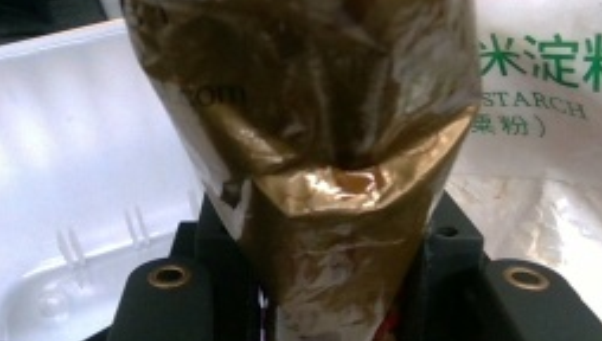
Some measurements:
Prompt: What's the depth of the point at column 124, row 197 in this frame? Round it.
Response: Approx. 0.19 metres

Prompt: the crinkled gold foil pouch at column 302, row 117 vs the starch bag at column 600, row 117, which is further away
Response: The starch bag

Prompt: Could you estimate how far the point at column 579, row 117 is from the camera? Round it.
Response: Approx. 0.11 metres

Prompt: What depth would a depth sensor at the camera report for the point at column 77, row 197? Round it.
Response: Approx. 0.18 metres

Prompt: Could you check if the point at column 316, row 181 is closer to the camera than 0.04 metres? (Y/N)
Response: N

